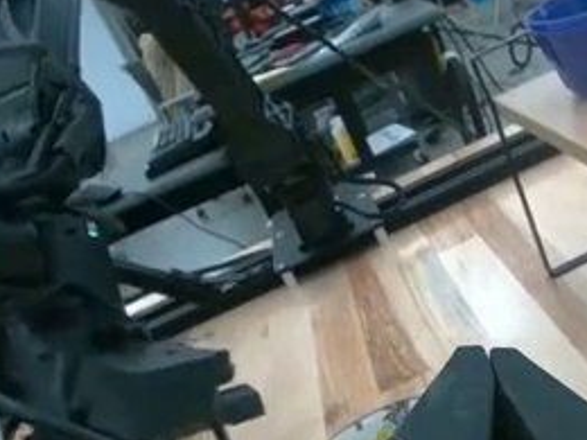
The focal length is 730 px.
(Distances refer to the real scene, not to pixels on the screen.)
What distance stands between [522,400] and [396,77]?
127.2cm

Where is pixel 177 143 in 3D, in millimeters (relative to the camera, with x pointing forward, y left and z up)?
(1365, 199, 135)

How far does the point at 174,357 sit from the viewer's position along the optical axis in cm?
36.5

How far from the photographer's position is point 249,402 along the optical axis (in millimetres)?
431

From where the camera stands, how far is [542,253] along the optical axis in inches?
22.17

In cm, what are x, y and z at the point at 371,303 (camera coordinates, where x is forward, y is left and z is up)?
(64.4, -7.0, -7.4)

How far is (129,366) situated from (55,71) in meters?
0.165

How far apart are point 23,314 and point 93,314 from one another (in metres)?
0.032

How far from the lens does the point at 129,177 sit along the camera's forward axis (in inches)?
55.76

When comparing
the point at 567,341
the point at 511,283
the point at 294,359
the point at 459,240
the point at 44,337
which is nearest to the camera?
the point at 44,337

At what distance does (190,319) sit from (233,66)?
27.7 centimetres

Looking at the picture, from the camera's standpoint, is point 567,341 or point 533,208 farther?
point 533,208

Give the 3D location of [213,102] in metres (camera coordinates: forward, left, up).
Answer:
(0.699, 0.070, 0.107)

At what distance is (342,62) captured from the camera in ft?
4.128

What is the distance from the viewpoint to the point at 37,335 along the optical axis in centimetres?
37.1

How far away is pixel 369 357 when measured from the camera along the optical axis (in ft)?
1.854

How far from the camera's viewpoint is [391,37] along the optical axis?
4.088 feet

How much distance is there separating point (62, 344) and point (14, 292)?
0.112ft

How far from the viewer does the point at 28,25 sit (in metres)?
0.446

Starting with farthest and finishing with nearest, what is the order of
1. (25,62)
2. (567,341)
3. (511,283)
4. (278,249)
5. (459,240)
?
(278,249) > (459,240) > (511,283) > (567,341) > (25,62)

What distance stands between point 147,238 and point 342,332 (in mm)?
764

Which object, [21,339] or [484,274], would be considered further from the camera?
[484,274]

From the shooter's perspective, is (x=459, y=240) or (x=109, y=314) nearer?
(x=109, y=314)
